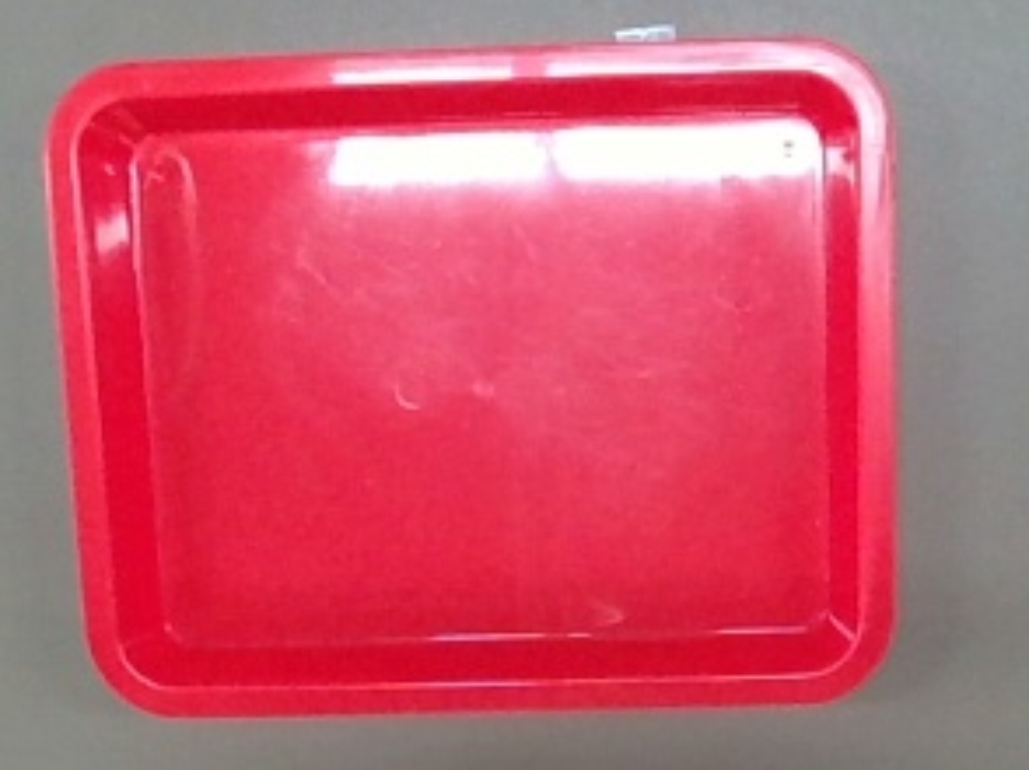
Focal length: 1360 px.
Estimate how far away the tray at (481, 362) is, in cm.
54.7
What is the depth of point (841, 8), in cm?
54.4
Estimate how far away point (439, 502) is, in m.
0.578
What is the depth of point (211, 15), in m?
0.550
